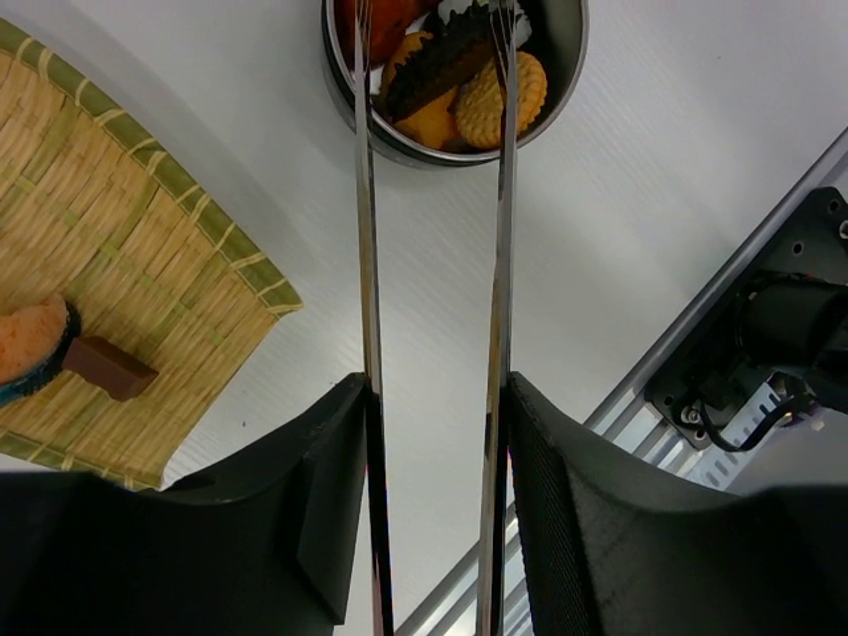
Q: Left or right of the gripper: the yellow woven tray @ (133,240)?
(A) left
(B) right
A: A
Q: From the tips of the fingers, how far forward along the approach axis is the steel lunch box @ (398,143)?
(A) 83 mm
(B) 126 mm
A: B
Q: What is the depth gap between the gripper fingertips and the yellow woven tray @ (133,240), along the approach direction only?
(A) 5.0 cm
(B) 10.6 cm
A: B
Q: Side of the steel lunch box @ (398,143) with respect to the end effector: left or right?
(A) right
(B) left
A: B
